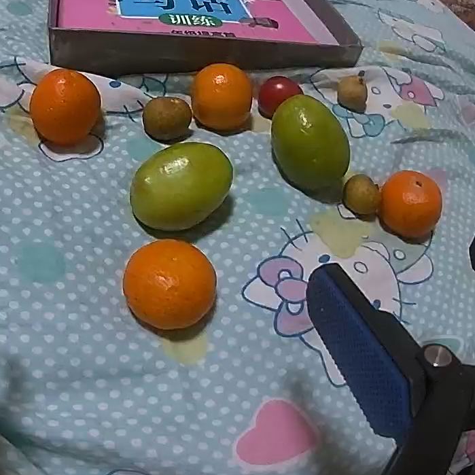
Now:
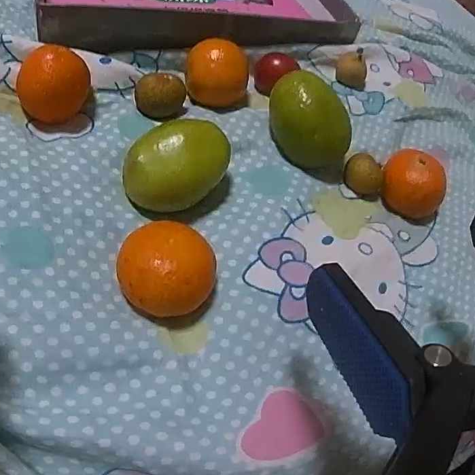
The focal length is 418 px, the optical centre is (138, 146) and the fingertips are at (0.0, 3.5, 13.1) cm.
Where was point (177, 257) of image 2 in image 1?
[180, 274]
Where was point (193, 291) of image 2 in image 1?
[194, 306]
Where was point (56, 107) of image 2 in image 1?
[67, 129]
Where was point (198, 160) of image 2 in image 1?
[202, 181]
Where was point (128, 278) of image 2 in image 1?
[134, 292]
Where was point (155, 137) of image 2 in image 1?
[161, 160]
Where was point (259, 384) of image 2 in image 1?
[255, 394]
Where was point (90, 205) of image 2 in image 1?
[99, 224]
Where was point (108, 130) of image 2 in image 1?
[117, 151]
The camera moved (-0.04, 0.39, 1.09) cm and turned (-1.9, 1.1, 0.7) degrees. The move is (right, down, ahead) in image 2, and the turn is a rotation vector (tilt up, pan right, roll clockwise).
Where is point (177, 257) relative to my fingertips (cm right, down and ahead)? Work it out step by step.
Same point in image 1: (180, 274)
Lens distortion: small
Without the rotation = (180, 274) rotated by (1.9, -1.1, -0.7) degrees = (173, 258)
Disparity in x = 173 - 177 = -4 px, too small to triangulate
Depth by eye ~ 14.6 cm
Right of the camera = (x - centre x) * depth / focal length = (177 - 138) * 14.6 / 418 = 1.4 cm
Down from the camera = (y - centre y) * depth / focal length = (257 - 146) * 14.6 / 418 = 3.9 cm
Offset = (right, down, depth) - fingertips = (1.4, 3.9, 14.6) - (0.0, 3.5, 13.1) = (1.4, 0.4, 1.5) cm
Between the fingers? maybe
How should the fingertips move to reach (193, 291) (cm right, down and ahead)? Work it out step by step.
Same point in image 1: (194, 306)
Lens distortion: too large to triangulate
Depth by eye ~ 14.3 cm
Right of the camera ~ 2.0 cm
Down from the camera ~ 5.2 cm
Offset = (right, down, depth) - fingertips = (2.0, 5.2, 14.3) - (0.0, 3.5, 13.1) = (2.0, 1.7, 1.2) cm
Between the fingers? no
